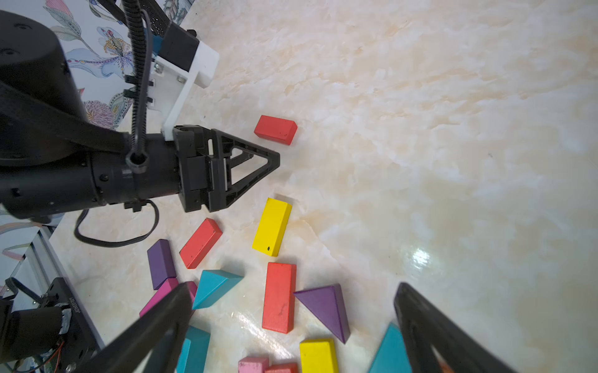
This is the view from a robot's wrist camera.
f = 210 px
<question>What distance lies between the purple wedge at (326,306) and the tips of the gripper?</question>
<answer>Roughly 108 millimeters.</answer>
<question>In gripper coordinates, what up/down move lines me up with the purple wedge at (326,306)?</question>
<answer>The TCP, moving up or down in the gripper frame to center on the purple wedge at (326,306), needs to go 88 millimeters down.</answer>
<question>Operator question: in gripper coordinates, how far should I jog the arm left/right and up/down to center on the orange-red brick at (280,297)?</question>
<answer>You'd move 13 millimeters to the left and 112 millimeters down.</answer>
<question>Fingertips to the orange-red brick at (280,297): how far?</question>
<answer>138 millimeters in a straight line.</answer>
